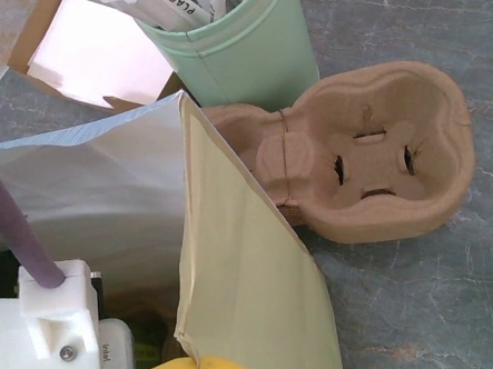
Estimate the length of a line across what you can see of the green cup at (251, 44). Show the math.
Physical size ≈ 9.5 cm
Endpoints: (182, 80), (303, 18)
Size in pixels = √((303 − 182)² + (80 − 18)²) = 136 px
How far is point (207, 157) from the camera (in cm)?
10.9
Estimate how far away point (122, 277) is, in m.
0.242
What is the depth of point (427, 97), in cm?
26.5
